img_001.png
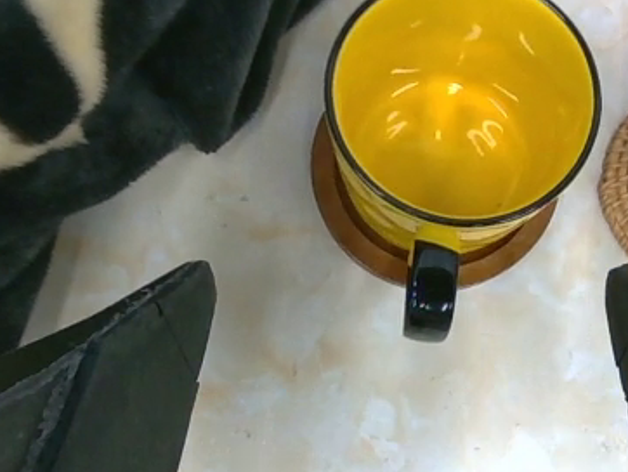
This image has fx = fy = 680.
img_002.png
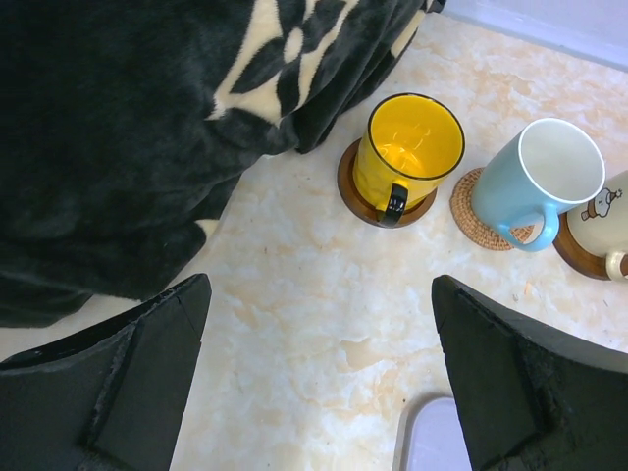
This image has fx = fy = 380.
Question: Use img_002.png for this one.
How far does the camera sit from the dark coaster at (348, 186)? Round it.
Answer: Somewhere near 40 cm.

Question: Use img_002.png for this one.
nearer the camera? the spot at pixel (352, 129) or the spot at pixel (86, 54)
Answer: I'd say the spot at pixel (86, 54).

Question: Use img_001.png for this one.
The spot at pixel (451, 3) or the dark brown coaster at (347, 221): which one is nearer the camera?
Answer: The spot at pixel (451, 3), I think.

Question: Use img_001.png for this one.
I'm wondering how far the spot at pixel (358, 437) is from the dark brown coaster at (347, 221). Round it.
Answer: Close to 9 cm.

